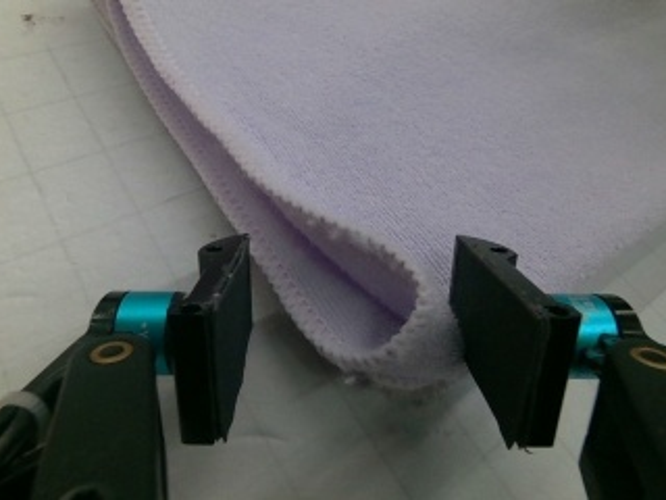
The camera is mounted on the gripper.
Would you say point x=334, y=430 sits under 6.6 cm away from the camera? Answer yes or no.
=> No
Would you say point x=250, y=232 sits under 5.9 cm away from the camera? Answer yes or no.
=> No
Would you say point x=427, y=438 sits under 20 cm away from the camera? Answer yes or no.
=> Yes
Would you say point x=621, y=378 sits under 3 cm away from the camera? Answer yes or no.
=> No
Would you say point x=219, y=265 sits under 20 cm away from the camera? Answer yes or no.
=> Yes
Would you say point x=633, y=294 sits under 20 cm away from the camera? Answer yes or no.
=> Yes
Tell me the distance from the viewpoint to point x=562, y=273. Use centimeters.
=> 12.4 cm
Point x=427, y=438 to point x=334, y=430, how far (centimeters)?
=> 2.2 cm
